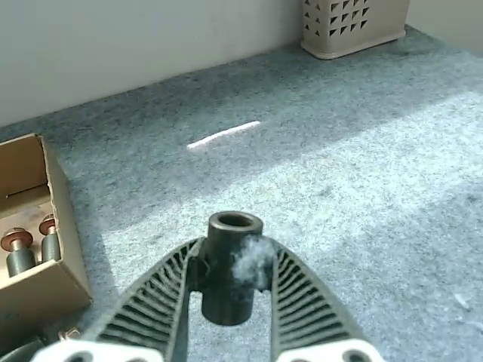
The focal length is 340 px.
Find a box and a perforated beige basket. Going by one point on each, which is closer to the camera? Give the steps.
Box: pixel (29, 219), depth ≈ 29.0 cm
Perforated beige basket: pixel (355, 23), depth ≈ 43.7 cm
Depths: 29.0 < 43.7
Answer: box
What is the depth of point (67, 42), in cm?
38.1
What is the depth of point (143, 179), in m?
0.318
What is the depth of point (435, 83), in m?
0.394
